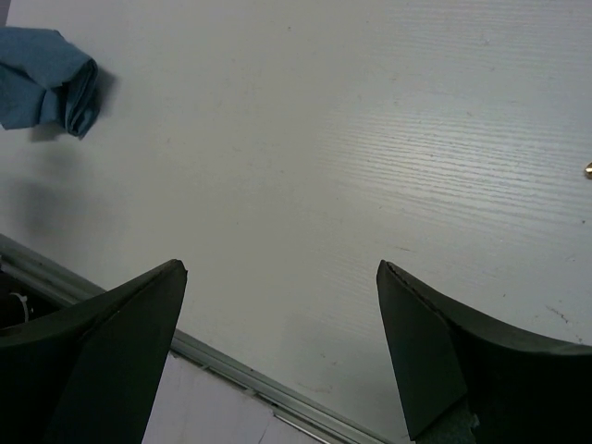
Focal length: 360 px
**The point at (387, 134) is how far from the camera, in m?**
0.312 m

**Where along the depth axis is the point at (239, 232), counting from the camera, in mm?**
374 mm

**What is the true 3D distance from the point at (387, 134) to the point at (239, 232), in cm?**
17.3 cm

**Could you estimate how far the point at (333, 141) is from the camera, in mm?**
334 mm

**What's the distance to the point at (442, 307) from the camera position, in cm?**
9.4 cm

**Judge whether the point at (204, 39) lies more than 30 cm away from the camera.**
yes

